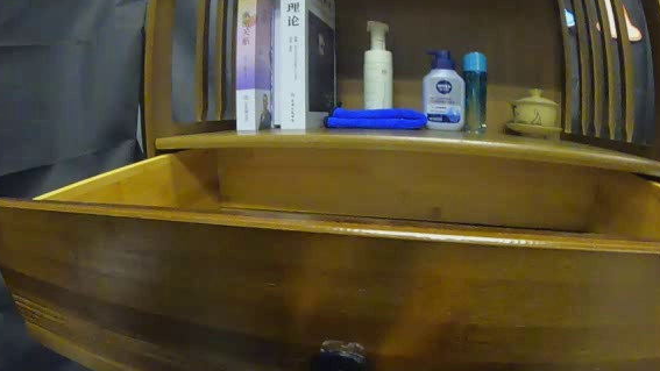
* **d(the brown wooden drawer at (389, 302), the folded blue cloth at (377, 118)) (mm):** 415
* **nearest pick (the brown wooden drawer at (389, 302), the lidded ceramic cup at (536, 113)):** brown wooden drawer
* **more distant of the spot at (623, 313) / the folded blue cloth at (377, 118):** folded blue cloth at (377, 118)
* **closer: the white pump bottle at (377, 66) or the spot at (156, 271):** spot at (156, 271)
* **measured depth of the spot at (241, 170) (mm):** 492
